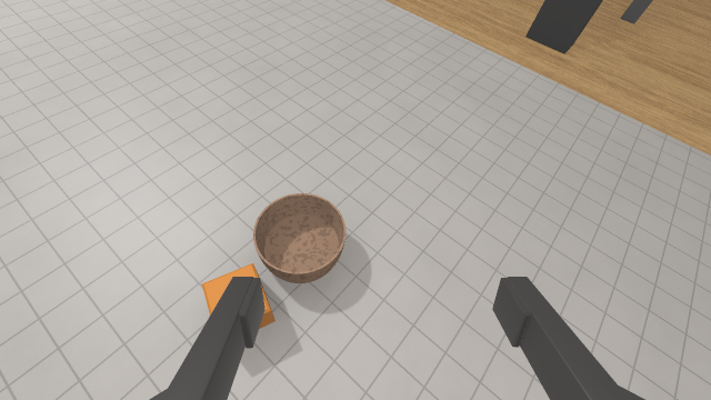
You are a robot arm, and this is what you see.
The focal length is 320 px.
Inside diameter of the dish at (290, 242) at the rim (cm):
5.3 centimeters
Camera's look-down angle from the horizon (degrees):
55 degrees
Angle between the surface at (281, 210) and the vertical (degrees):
6 degrees
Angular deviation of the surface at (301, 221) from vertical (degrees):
90 degrees
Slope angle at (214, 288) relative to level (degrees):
0 degrees
